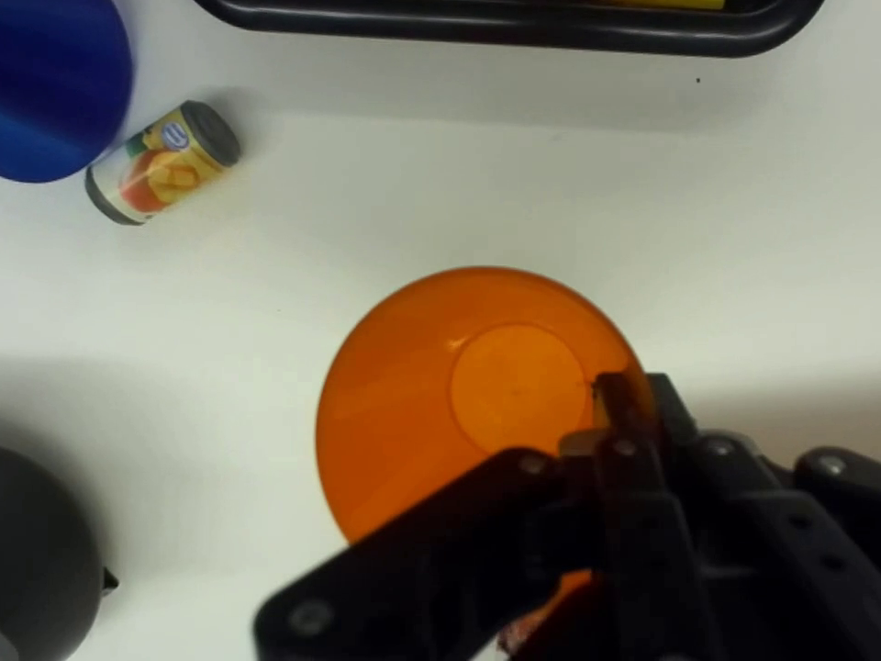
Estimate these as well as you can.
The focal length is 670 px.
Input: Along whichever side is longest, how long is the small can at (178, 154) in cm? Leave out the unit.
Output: 5.7
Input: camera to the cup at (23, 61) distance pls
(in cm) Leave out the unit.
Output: 26.0
